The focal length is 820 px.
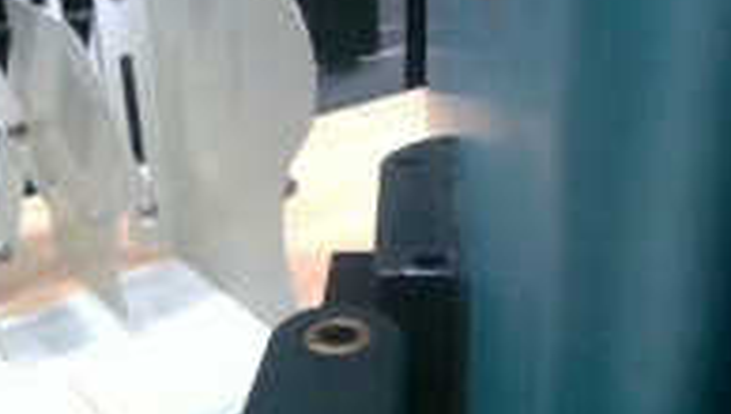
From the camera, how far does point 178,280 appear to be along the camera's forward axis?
432mm

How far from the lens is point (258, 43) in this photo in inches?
12.90

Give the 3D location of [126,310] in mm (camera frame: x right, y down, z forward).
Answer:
(-103, 45, 361)

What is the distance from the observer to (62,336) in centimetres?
39.0

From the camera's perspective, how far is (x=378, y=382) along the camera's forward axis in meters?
0.076

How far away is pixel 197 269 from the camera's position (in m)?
0.436

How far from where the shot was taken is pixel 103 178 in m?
0.328

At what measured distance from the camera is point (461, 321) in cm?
9.4

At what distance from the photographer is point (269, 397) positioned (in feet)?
0.242

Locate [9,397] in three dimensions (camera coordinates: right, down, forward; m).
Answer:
(-0.148, 0.079, 0.352)

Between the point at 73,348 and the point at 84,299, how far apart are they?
4.1cm

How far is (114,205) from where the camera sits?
32.7cm

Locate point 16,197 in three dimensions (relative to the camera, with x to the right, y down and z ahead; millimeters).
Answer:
(-163, -5, 392)
